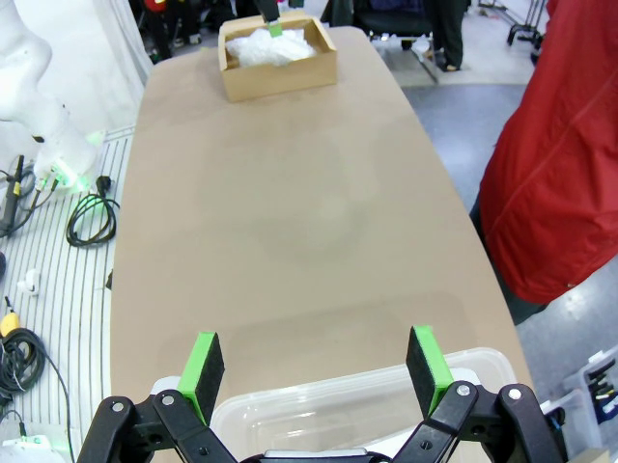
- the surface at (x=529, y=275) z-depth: 59cm.
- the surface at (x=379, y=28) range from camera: 184cm.
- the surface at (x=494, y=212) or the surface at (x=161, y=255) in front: The surface at (x=161, y=255).
